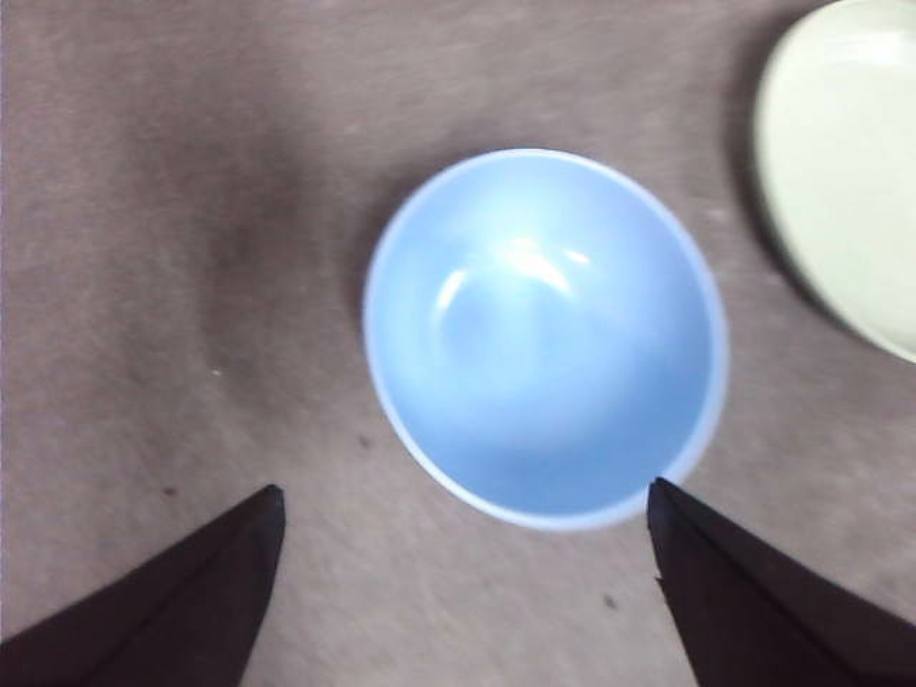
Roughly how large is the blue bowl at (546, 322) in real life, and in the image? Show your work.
True size ≈ 13.7 cm
Opposite edges: (545, 150), (545, 528)
Size in the image = 528 - 150 = 378 px
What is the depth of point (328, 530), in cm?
25.6
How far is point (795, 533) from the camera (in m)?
0.305
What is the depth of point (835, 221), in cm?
33.4
